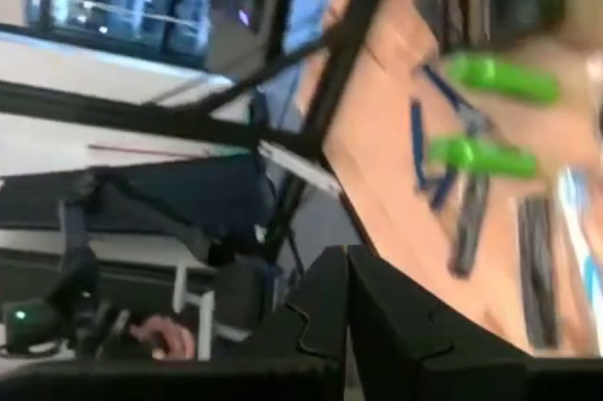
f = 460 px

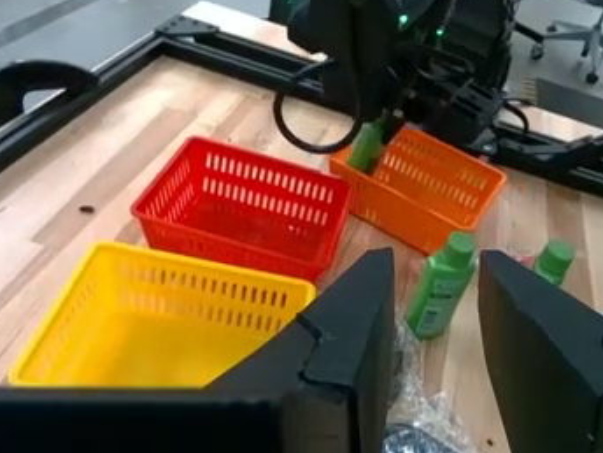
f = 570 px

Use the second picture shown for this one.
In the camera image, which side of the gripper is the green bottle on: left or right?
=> right
